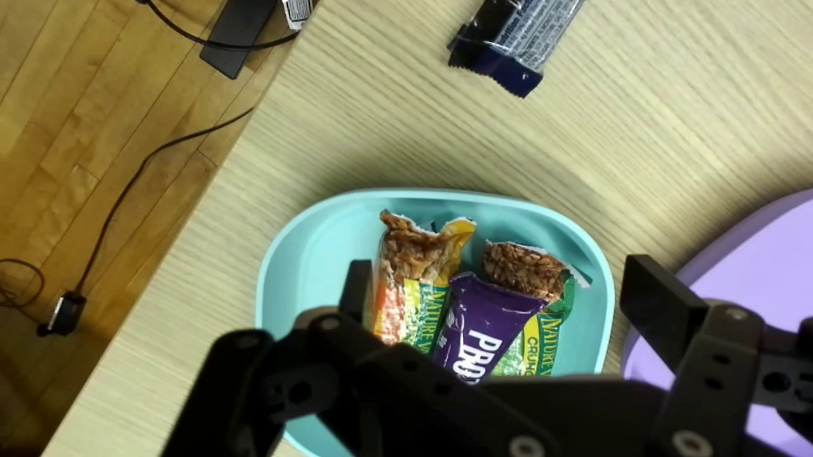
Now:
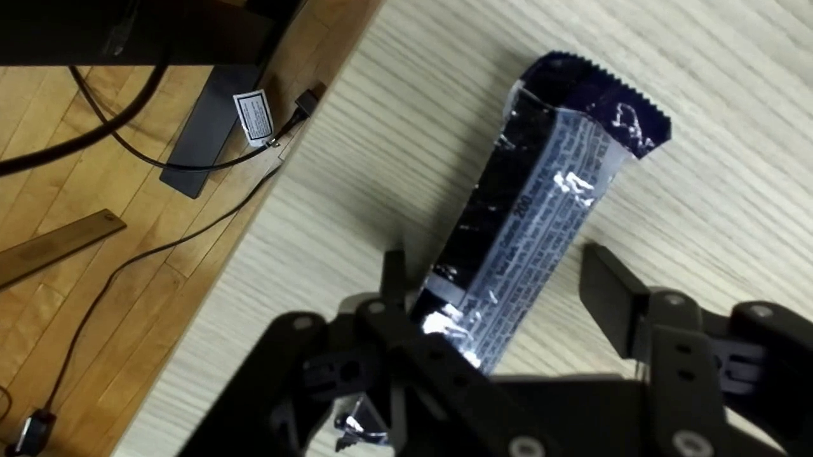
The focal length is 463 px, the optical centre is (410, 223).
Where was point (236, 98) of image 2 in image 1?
out of view
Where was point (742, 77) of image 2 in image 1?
out of view
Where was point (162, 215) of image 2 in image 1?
[197, 101]
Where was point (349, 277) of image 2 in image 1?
out of view
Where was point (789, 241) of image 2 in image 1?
out of view
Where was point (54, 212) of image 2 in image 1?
[91, 92]
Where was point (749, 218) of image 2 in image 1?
out of view
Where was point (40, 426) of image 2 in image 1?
[72, 307]
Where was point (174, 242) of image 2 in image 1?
[207, 129]
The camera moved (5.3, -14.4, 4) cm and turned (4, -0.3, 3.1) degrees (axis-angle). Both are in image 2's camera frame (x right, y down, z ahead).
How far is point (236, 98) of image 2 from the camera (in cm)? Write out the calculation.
In image 1: out of view, so can't triangulate
Depth by eye ≈ 76.8 cm
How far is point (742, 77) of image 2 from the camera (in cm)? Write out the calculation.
In image 1: out of view, so can't triangulate
Depth by eye ≈ 14.7 cm
